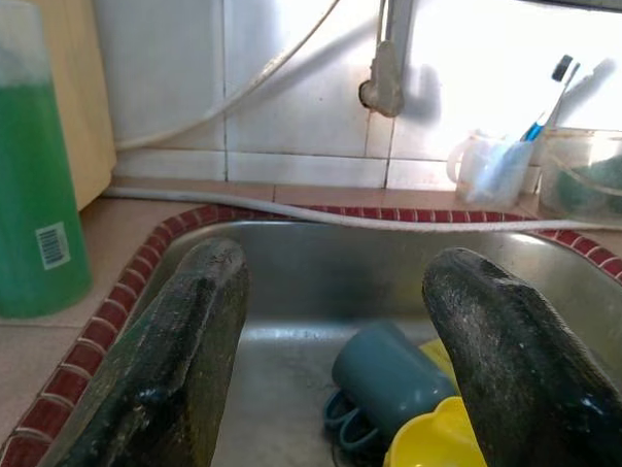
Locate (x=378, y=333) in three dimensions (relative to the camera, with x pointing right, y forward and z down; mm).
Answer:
(64, 394, 94)

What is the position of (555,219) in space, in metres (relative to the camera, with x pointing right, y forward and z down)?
(0.254, 0.430, -0.015)

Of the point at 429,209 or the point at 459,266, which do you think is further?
the point at 429,209

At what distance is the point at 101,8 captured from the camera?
0.404 m

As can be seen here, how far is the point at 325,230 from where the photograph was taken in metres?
0.425

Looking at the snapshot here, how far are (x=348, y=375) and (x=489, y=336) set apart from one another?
0.323m

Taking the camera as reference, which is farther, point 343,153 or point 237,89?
point 343,153

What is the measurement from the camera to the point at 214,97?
446 millimetres

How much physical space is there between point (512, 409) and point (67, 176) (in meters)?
0.260

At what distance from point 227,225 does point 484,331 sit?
0.355 m

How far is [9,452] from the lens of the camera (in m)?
0.175

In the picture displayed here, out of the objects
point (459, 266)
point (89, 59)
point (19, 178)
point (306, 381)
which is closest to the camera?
point (459, 266)

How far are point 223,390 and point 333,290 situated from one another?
1.236 ft

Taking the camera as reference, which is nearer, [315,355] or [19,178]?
[19,178]

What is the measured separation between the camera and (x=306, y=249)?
43.2cm

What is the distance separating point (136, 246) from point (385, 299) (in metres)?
0.265

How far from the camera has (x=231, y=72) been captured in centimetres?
43.7

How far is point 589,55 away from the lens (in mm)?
452

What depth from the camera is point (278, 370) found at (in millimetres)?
435

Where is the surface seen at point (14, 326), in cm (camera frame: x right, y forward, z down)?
(-17.5, 24.4, 5.5)

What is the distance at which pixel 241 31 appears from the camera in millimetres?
422

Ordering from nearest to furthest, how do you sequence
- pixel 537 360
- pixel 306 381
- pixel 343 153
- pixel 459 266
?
pixel 537 360 < pixel 459 266 < pixel 306 381 < pixel 343 153

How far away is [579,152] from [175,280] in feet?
1.431
